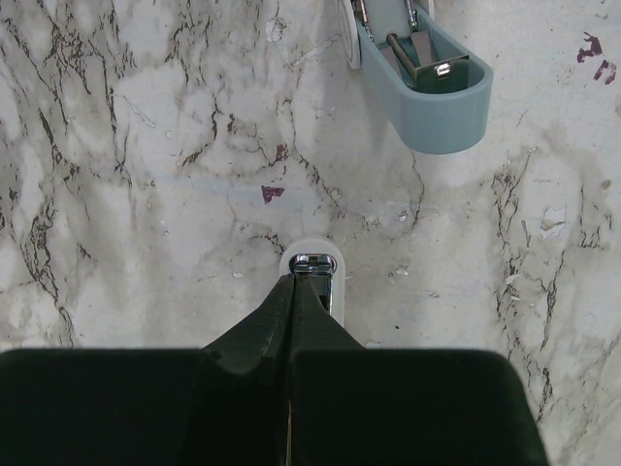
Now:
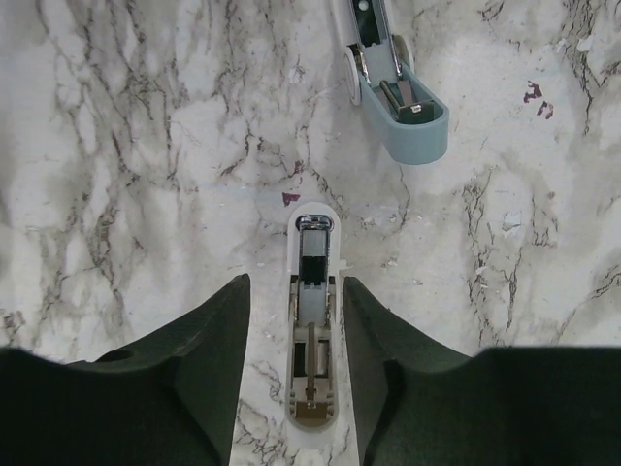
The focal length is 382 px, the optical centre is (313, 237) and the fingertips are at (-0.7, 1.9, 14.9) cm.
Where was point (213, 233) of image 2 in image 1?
[177, 237]
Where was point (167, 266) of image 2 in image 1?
[122, 278]
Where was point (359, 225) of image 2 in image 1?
[360, 226]
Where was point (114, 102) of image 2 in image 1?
[38, 70]
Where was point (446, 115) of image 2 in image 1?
[488, 78]
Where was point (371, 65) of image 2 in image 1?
[374, 13]
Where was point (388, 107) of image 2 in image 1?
[399, 69]
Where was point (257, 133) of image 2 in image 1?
[227, 109]
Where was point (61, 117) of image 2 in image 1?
out of view
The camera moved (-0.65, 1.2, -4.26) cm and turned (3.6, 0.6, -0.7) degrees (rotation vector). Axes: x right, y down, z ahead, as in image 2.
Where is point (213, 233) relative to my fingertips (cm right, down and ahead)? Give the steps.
Same point in image 1: (177, 237)
Lens distortion: small
Corrected for the turn = (177, 237) rotated by (-3.6, -0.6, 0.7) degrees = (172, 259)
Shift in x = 172 - 213 = -41 px
Pixels from centre = 172 - 313 = -141 px
Depth = (focal length · move right - pixels from centre · move ahead) / shift = (382 · (-0.65) - (-141) · (-4.26)) / (-41) = (-248.3 - 600.66) / (-41) = -848.96 / (-41) = 20.7 cm
Right of the camera = (x - centre x) · depth / focal length = (213 - 313) · 20.7 / 382 = -5.4 cm
Down from the camera = (y - centre y) · depth / focal length = (233 - 237) · 20.7 / 382 = -0.2 cm
Offset = (right, down, depth) - fingertips = (-5.4, -0.2, 20.7) - (-0.7, 1.9, 14.9) = (-4.7, -2.1, 5.8) cm
Between the fingers? no
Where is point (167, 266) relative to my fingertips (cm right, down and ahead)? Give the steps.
Same point in image 1: (122, 278)
Lens distortion: small
Corrected for the turn = (122, 278) rotated by (-3.6, -0.6, 0.7) degrees = (115, 300)
Shift in x = 115 - 167 = -52 px
Pixels from centre = 115 - 313 = -198 px
Depth = (focal length · move right - pixels from centre · move ahead) / shift = (382 · (-0.65) - (-198) · (-4.26)) / (-52) = (-248.3 - 843.48) / (-52) = -1091.78 / (-52) = 21.0 cm
Right of the camera = (x - centre x) · depth / focal length = (167 - 313) · 21.0 / 382 = -8.0 cm
Down from the camera = (y - centre y) · depth / focal length = (266 - 237) · 21.0 / 382 = 1.6 cm
Offset = (right, down, depth) - fingertips = (-8.0, 1.6, 21.0) - (-0.7, 1.9, 14.9) = (-7.3, -0.3, 6.1) cm
Between the fingers? no
